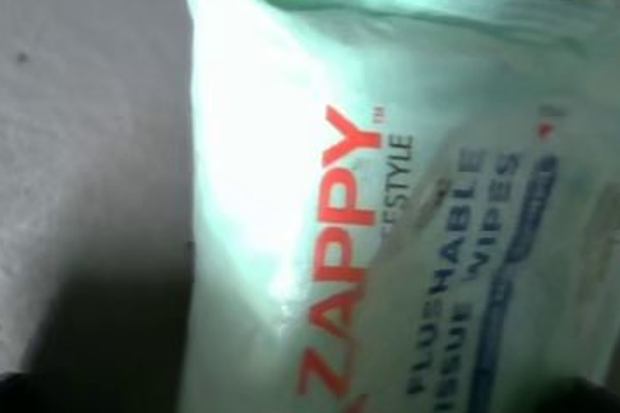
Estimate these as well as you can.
<question>Which direction and how far sideways to align the fingertips with the green packet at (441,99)?</question>
<answer>0.8 in to the right</answer>
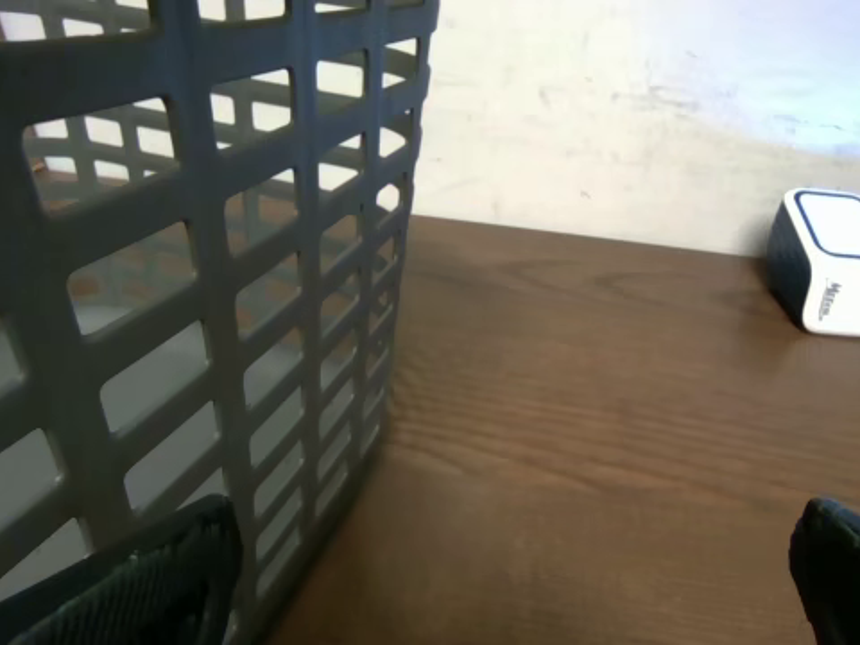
<question>Which direction and how far sideways to align the fingertips with the white barcode scanner?</question>
<answer>10.1 in to the right</answer>
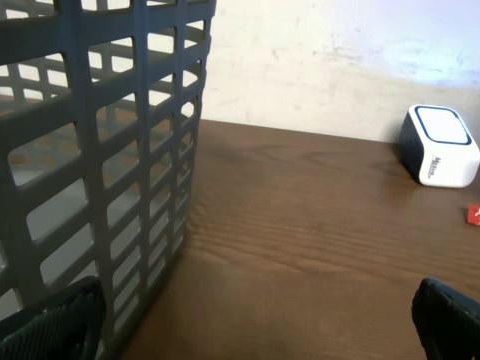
<question>Which direction and how far sideways to align the fingertips with the white barcode scanner?</question>
<answer>10.1 in to the right</answer>
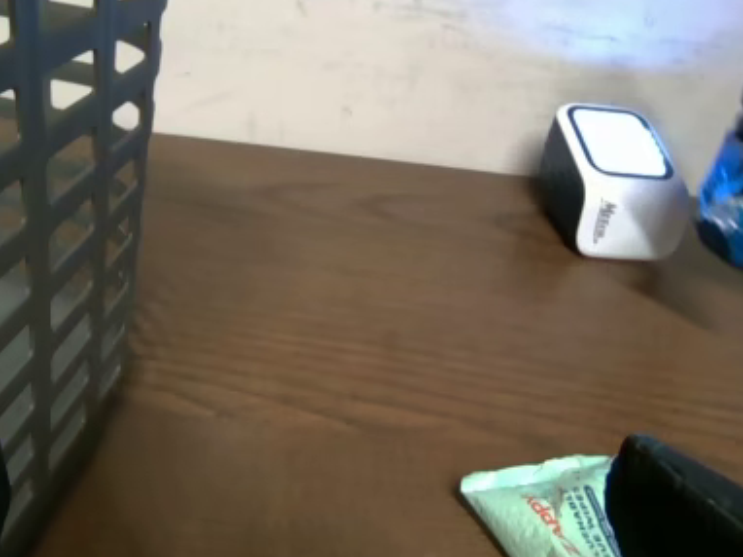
<question>Which direction and how far sideways to align the fingertips with the white barcode scanner?</question>
<answer>9.1 in to the right</answer>
